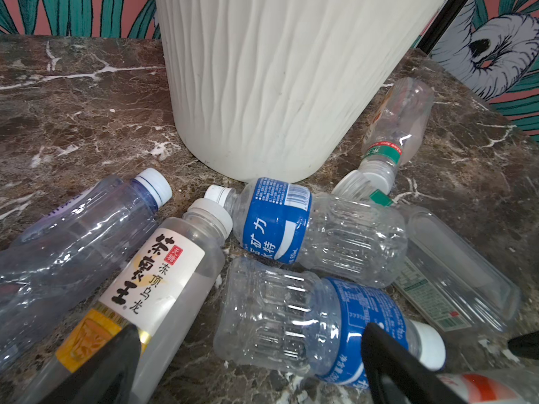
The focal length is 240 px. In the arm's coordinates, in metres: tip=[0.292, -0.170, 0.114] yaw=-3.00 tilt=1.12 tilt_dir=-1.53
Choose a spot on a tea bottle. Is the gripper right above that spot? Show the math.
Tea bottle: pixel (153, 286)
Where the gripper would land: (227, 354)
Error right in the image ≈ -0.047 m
Error up in the image ≈ 0.031 m
Image right, in the arm's axes = (cos(yaw), sin(yaw)) = (cos(-3.00), sin(-3.00)) = (-0.990, -0.141)
Image up, in the arm's axes = (-sin(yaw), cos(yaw)) = (0.141, -0.990)
Move = error right * image right + error up * image up = -0.047 * (-0.990, -0.141) + 0.031 * (0.141, -0.990) = (0.051, -0.024) m
Target = tip + move = (0.292, -0.170) + (0.051, -0.024) = (0.343, -0.194) m
Length of the move = sqrt(0.051^2 + (-0.024)^2) = 0.056 m
Lined up (within 0.02 m)? 0.056 >= 0.02, so no
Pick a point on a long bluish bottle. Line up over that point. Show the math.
Long bluish bottle: pixel (29, 264)
Where the gripper would land: (227, 354)
Error right in the image ≈ -0.121 m
Error up in the image ≈ 0.042 m
Image right, in the arm's axes = (cos(yaw), sin(yaw)) = (cos(-3.00), sin(-3.00)) = (-0.990, -0.141)
Image up, in the arm's axes = (-sin(yaw), cos(yaw)) = (0.141, -0.990)
Move = error right * image right + error up * image up = -0.121 * (-0.990, -0.141) + 0.042 * (0.141, -0.990) = (0.126, -0.025) m
Target = tip + move = (0.292, -0.170) + (0.126, -0.025) = (0.418, -0.195) m
Length of the move = sqrt(0.126^2 + (-0.025)^2) = 0.128 m
Lined up already (within 0.02 m)? 0.128 >= 0.02, so no
